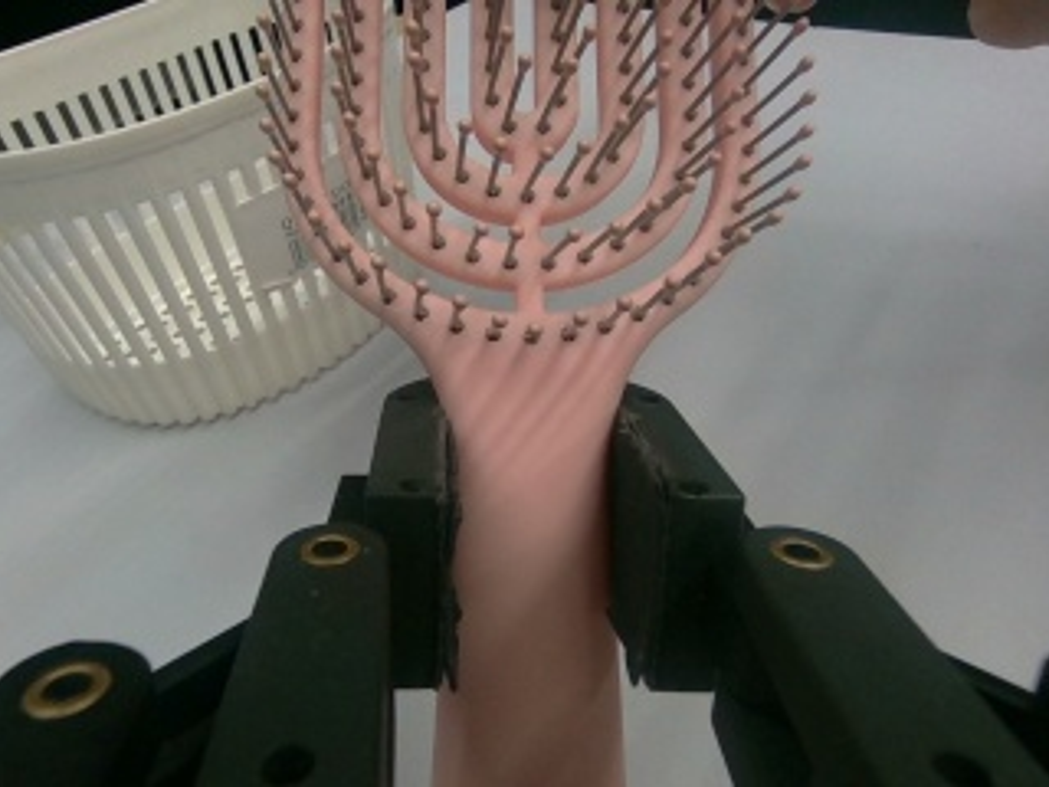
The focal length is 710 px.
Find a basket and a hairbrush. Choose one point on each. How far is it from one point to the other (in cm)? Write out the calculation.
Basket: pixel (73, 149), depth ≈ 16.6 cm
Hairbrush: pixel (529, 352), depth ≈ 8.2 cm
Offset across the image ≈ 11.2 cm
Depth offset = 16.6 − 8.2 = 8.4 cm
Distance = √(offset across the image² + depth offset²) = √(11.2² + 8.4²) = 14.0 cm
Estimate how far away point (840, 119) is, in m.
0.34
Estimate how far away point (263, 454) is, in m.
0.23
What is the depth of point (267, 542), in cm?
20.6
